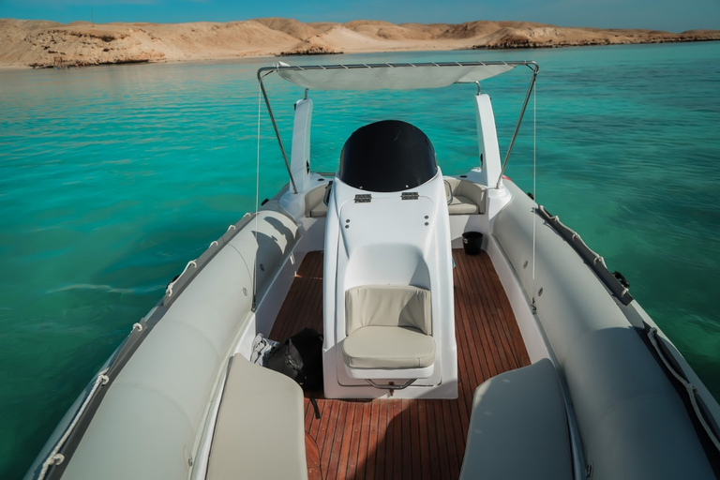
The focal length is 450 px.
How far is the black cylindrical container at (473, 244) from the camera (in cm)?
426.2
